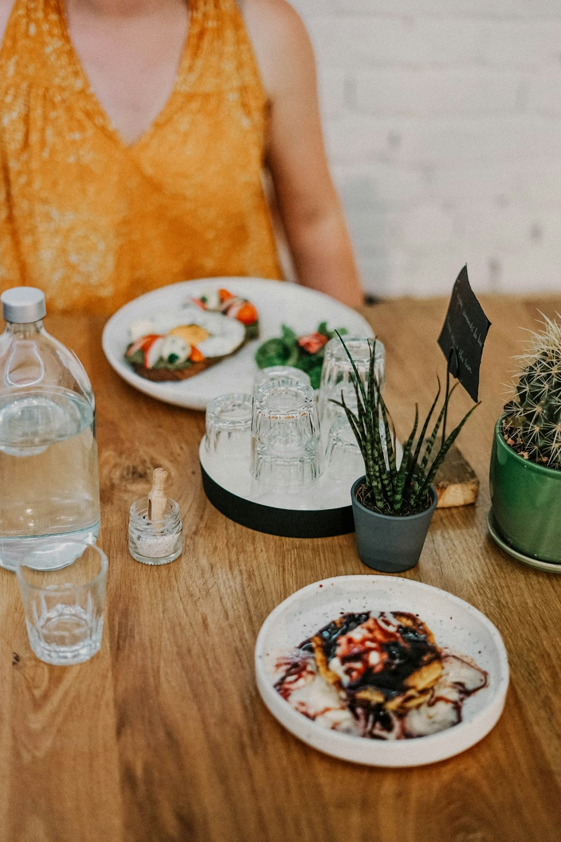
- distance from camera to the round white tray (meters)?
- 0.986m
- Estimate depth: point <47, 25>. Measure in meters.
- 1.431m
- What depth would a depth sensor at the camera report for the gray ceramic pot at pixel <389, 536> (meters)?
- 0.935m
- If you stretched a string from the small glass jar at pixel <155, 534> straight to the gray ceramic pot at pixel <389, 536>, how long would it be (meters)?
- 0.182m
- Distance of the white plate at pixel <239, 364> from the lens (meters)?
- 1.267m
- If I'm looking through this camera, how far away is the pancake with berry sauce (meters)?
- 0.825m
